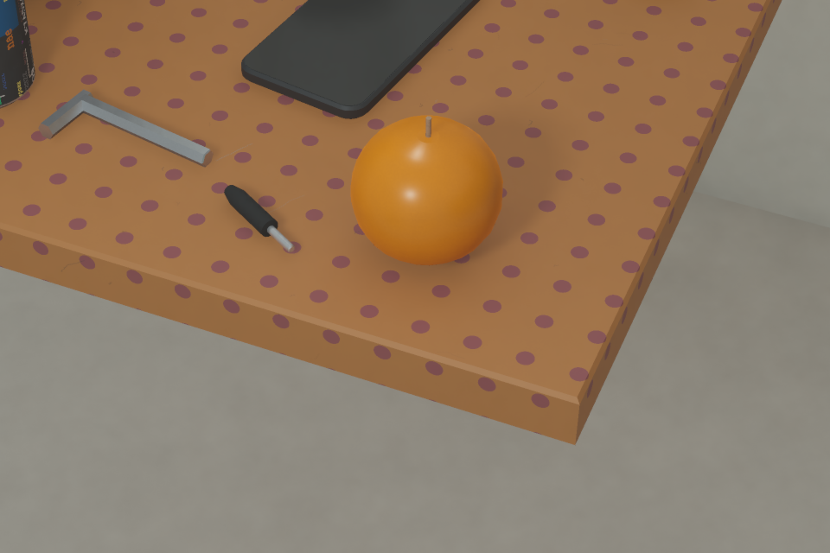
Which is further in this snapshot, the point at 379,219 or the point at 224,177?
the point at 224,177

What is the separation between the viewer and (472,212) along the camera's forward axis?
2.756 ft

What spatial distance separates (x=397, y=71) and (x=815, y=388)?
2.875 feet

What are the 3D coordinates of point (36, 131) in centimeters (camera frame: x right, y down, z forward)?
(-18.7, -7.2, 94.2)

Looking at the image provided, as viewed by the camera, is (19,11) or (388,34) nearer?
(19,11)

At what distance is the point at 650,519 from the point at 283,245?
818 millimetres

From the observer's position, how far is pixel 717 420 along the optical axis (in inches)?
67.13

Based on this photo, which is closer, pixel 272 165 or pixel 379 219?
pixel 379 219

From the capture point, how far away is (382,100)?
3.165 feet

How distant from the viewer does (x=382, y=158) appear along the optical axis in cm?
84.2

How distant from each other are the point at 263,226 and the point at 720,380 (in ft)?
3.06

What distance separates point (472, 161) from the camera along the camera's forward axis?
2.760ft

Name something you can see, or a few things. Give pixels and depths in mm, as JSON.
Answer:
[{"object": "plug", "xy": [256, 215], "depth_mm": 887}]

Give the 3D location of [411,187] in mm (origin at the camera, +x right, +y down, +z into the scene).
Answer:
(-2, -39, 833)

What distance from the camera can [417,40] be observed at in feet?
3.24

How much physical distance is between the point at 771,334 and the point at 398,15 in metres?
0.87

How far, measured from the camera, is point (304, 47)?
98.2 cm

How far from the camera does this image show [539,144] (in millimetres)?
941
